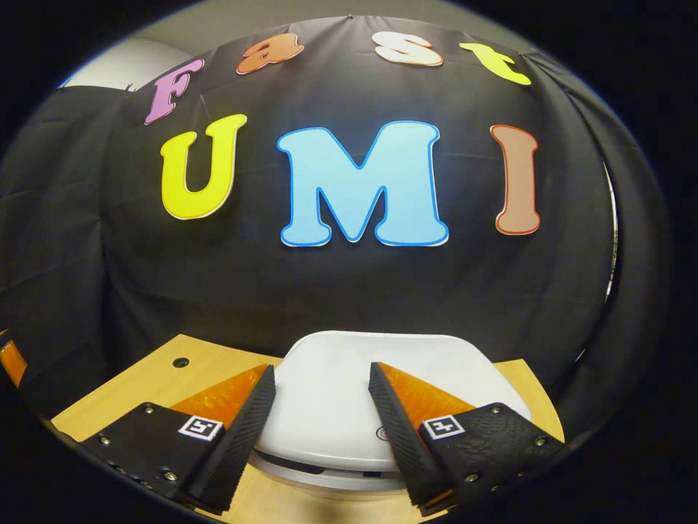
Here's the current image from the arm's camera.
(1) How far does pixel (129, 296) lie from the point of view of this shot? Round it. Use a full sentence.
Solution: As far as I can tell, pixel (129, 296) is 0.55 m from the camera.
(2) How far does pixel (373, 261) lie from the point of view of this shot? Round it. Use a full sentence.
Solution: As far as I can tell, pixel (373, 261) is 0.47 m from the camera.
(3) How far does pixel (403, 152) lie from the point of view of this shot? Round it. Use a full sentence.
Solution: As far as I can tell, pixel (403, 152) is 0.40 m from the camera.
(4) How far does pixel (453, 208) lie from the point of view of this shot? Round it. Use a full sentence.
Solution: As far as I can tell, pixel (453, 208) is 0.43 m from the camera.
